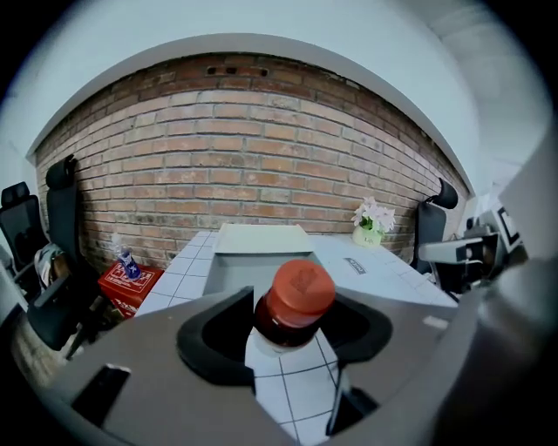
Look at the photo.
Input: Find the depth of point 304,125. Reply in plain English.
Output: Point 304,125 lies at roughly 414 millimetres from the camera.
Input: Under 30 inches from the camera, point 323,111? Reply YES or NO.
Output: YES
